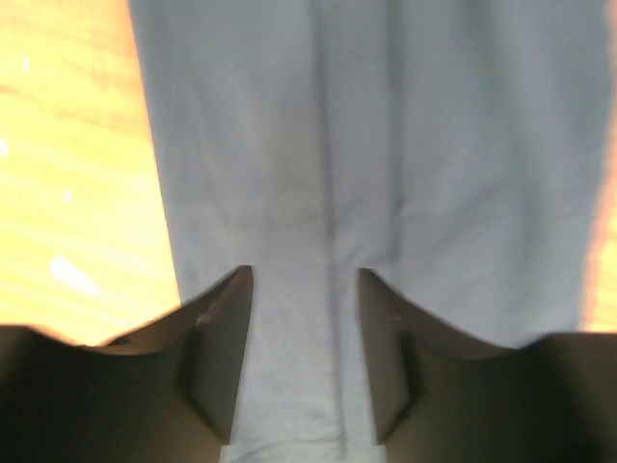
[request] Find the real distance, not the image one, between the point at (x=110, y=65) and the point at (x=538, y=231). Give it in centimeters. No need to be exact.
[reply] About 26 centimeters.
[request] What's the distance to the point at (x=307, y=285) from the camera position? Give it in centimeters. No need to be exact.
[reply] About 23 centimeters.
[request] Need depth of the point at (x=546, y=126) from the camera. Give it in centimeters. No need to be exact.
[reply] About 20 centimeters.
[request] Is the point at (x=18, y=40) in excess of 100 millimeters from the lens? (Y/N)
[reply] Y.
